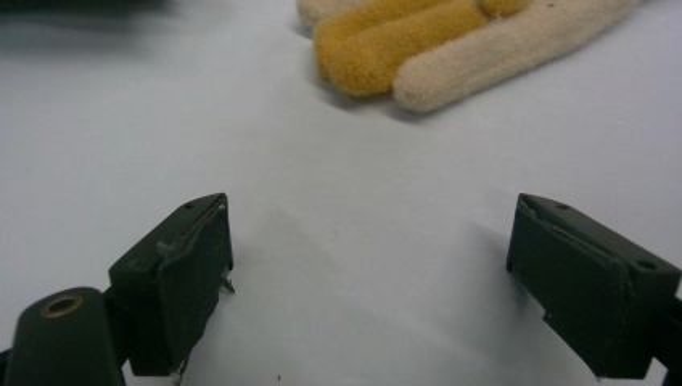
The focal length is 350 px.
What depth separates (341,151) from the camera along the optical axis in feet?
0.400

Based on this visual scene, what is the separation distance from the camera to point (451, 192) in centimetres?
11.5

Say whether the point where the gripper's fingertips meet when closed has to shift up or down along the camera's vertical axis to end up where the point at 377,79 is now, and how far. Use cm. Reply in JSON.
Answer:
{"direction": "up", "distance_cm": 4.6}

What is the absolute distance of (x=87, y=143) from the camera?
12.5cm

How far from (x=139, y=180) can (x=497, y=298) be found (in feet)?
0.391

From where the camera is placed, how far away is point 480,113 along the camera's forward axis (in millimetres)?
130

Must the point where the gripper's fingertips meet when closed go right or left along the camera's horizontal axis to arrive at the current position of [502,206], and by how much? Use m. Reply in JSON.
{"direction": "right", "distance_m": 0.043}

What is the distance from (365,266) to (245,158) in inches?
2.18

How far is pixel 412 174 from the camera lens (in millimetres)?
118

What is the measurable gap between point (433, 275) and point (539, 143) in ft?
0.211

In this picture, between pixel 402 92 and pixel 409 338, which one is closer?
pixel 409 338

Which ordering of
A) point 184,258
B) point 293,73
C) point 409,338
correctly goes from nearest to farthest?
point 184,258 → point 409,338 → point 293,73

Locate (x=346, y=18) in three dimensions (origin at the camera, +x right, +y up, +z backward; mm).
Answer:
(2, 66, -133)

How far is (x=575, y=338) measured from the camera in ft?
0.223

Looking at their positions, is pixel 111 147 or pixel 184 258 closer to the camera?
pixel 184 258

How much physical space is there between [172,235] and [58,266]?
0.064 meters

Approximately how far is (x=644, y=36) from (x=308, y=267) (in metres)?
0.175

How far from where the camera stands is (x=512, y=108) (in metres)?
0.132

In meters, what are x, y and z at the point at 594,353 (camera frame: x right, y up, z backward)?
(0.046, -0.029, -0.063)

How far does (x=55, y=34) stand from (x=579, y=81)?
22.1 cm

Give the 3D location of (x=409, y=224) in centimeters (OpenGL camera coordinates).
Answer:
(2.2, -1.0, -10.9)

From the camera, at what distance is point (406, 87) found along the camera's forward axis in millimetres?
120

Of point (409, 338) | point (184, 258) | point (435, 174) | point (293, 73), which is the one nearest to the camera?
point (184, 258)

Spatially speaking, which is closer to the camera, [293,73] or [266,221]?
[266,221]

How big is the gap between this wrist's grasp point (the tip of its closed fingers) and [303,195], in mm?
22

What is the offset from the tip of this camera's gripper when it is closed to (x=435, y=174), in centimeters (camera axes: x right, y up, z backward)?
(2.3, 1.3, -0.5)

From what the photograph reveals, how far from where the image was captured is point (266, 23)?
0.154 metres
